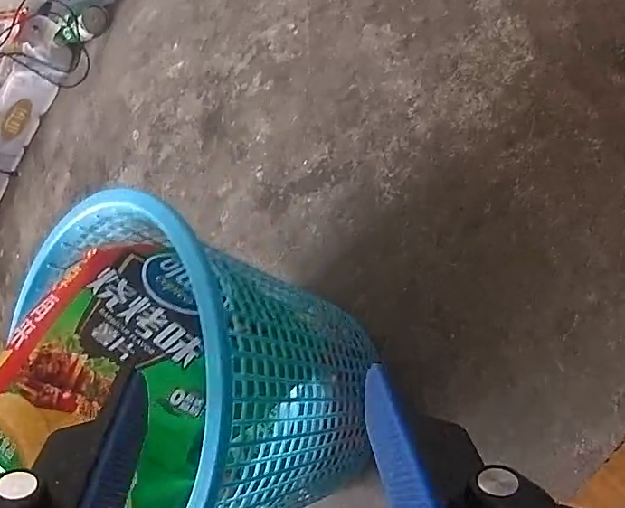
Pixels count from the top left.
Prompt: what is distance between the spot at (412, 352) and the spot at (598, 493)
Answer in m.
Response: 0.260 metres.

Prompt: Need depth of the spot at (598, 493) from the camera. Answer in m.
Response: 0.160 metres.

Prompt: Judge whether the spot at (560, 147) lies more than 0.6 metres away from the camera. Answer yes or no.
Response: No.

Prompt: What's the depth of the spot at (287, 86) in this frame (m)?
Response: 0.560 metres.

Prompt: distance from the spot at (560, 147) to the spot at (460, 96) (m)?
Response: 0.099 metres.

